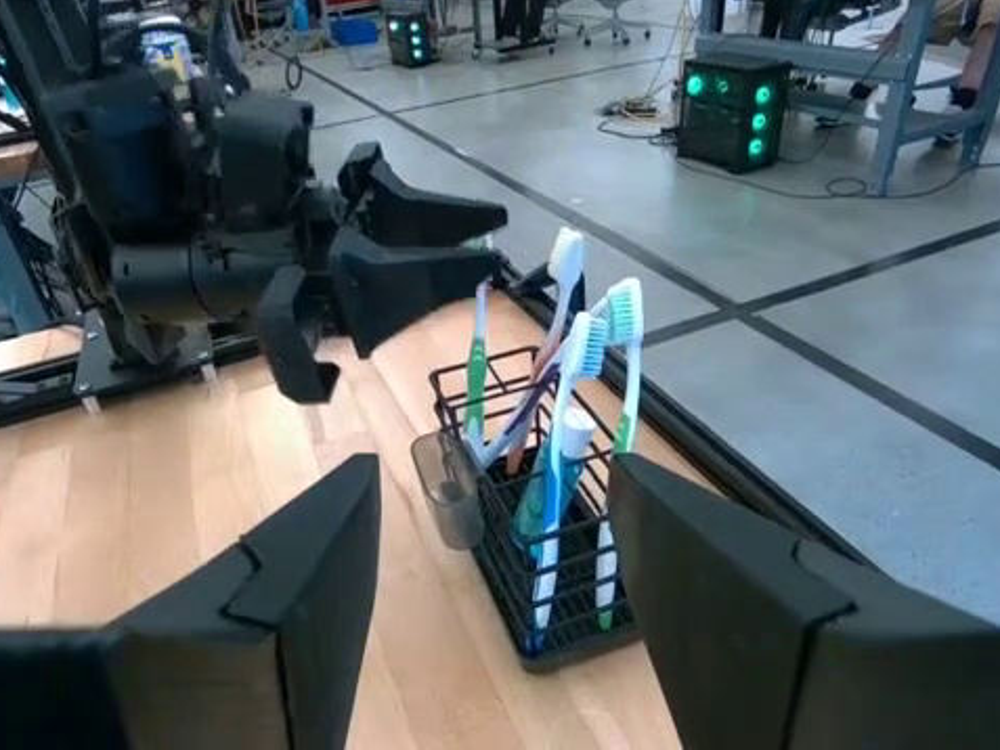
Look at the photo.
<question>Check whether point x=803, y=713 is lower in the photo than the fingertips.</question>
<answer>Yes.</answer>
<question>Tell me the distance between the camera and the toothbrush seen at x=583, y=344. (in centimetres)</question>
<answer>30.8 cm.</answer>
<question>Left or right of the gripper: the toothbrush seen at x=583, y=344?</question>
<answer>Right.</answer>
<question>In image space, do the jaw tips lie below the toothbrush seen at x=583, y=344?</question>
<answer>Yes.</answer>
